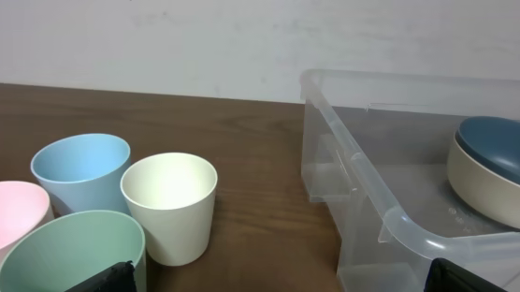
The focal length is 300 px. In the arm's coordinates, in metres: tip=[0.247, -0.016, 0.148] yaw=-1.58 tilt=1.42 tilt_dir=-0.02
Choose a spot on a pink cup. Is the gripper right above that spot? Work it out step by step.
Pink cup: at (1, 225)
Where the gripper would land: below the image
Offset right in the image ≈ -0.208 m
Offset up in the image ≈ 0.112 m
Image right, in the arm's axes = (cos(yaw), sin(yaw)) = (cos(-1.58), sin(-1.58)) = (-0.009, -1.000)
Image up, in the arm's axes = (-sin(yaw), cos(yaw)) = (1.000, -0.009)
Move = offset right × image right + offset up × image up = -0.208 × (-0.009, -1.000) + 0.112 × (1.000, -0.009) = (0.114, 0.207) m
New position = tip + move = (0.247, -0.016) + (0.114, 0.207) = (0.361, 0.191) m
Length of the move = √(0.114² + 0.207²) = 0.236 m
Lined up (within 0.02 m)? 0.236 ≥ 0.02, so no
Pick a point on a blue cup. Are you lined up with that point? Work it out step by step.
Blue cup: at (80, 168)
Where the gripper would land: below the image
Offset right in the image ≈ -0.180 m
Offset up in the image ≈ 0.183 m
Image right, in the arm's axes = (cos(yaw), sin(yaw)) = (cos(-1.58), sin(-1.58)) = (-0.009, -1.000)
Image up, in the arm's axes = (-sin(yaw), cos(yaw)) = (1.000, -0.009)
Move = offset right × image right + offset up × image up = -0.180 × (-0.009, -1.000) + 0.183 × (1.000, -0.009) = (0.185, 0.178) m
New position = tip + move = (0.247, -0.016) + (0.185, 0.178) = (0.432, 0.162) m
Length of the move = √(0.185² + 0.178²) = 0.257 m
Lined up (within 0.02 m)? 0.257 ≥ 0.02, so no
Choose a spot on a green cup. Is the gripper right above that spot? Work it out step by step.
Green cup: at (67, 257)
Where the gripper would land: below the image
Offset right in the image ≈ -0.137 m
Offset up in the image ≈ 0.081 m
Image right, in the arm's axes = (cos(yaw), sin(yaw)) = (cos(-1.58), sin(-1.58)) = (-0.009, -1.000)
Image up, in the arm's axes = (-sin(yaw), cos(yaw)) = (1.000, -0.009)
Move = offset right × image right + offset up × image up = -0.137 × (-0.009, -1.000) + 0.081 × (1.000, -0.009) = (0.082, 0.136) m
New position = tip + move = (0.247, -0.016) + (0.082, 0.136) = (0.329, 0.120) m
Length of the move = √(0.082² + 0.136²) = 0.159 m
Lined up (within 0.02 m)? 0.159 ≥ 0.02, so no
